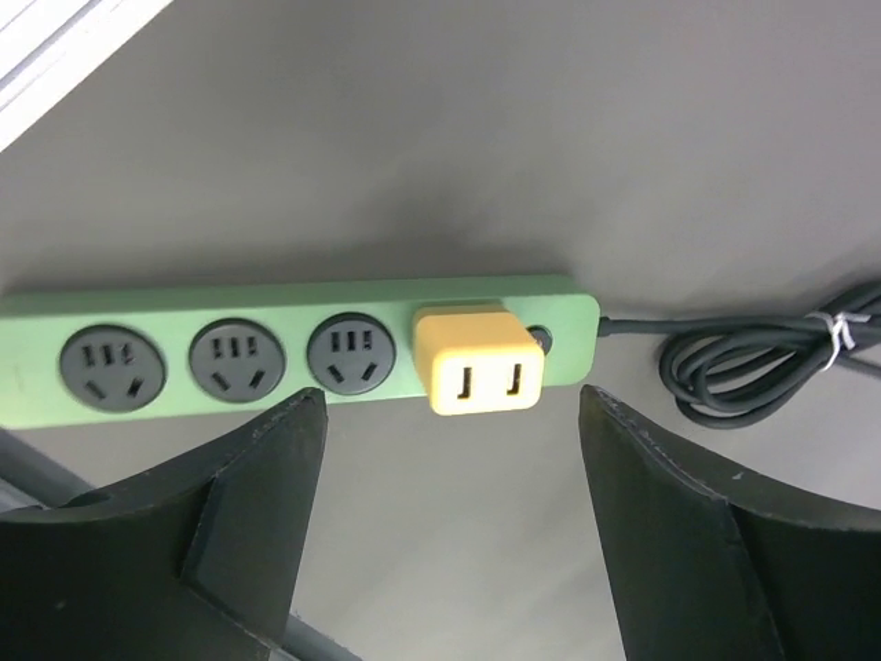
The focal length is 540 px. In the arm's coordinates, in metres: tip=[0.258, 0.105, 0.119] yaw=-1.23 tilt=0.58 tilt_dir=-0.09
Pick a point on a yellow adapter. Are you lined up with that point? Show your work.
Yellow adapter: pixel (478, 361)
Spot straight below the gripper: (419, 343)
Error right in the image ≈ 0.017 m
Error up in the image ≈ -0.003 m
Image right, in the arm's axes = (cos(yaw), sin(yaw)) = (cos(-1.23), sin(-1.23)) = (0.334, -0.942)
Image up, in the arm's axes = (-sin(yaw), cos(yaw)) = (0.942, 0.334)
Move = error right * image right + error up * image up = 0.017 * (0.334, -0.942) + (-0.003) * (0.942, 0.334) = (0.003, -0.017) m
Target = tip + move = (0.258, 0.105) + (0.003, -0.017) = (0.261, 0.088) m
Distance to move = sqrt(0.003^2 + (-0.017)^2) = 0.017 m
Lined up (within 0.02 m)? 0.017 < 0.02, so yes
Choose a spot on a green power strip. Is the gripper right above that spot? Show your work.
Green power strip: pixel (37, 322)
Spot straight below the gripper: (419, 343)
Error right in the image ≈ -0.132 m
Error up in the image ≈ 0.009 m
Image right, in the arm's axes = (cos(yaw), sin(yaw)) = (cos(-1.23), sin(-1.23)) = (0.334, -0.942)
Image up, in the arm's axes = (-sin(yaw), cos(yaw)) = (0.942, 0.334)
Move = error right * image right + error up * image up = -0.132 * (0.334, -0.942) + 0.009 * (0.942, 0.334) = (-0.036, 0.127) m
Target = tip + move = (0.258, 0.105) + (-0.036, 0.127) = (0.222, 0.232) m
Distance to move = sqrt((-0.036)^2 + 0.127^2) = 0.132 m
Lined up (within 0.02 m)? 0.132 >= 0.02, so no
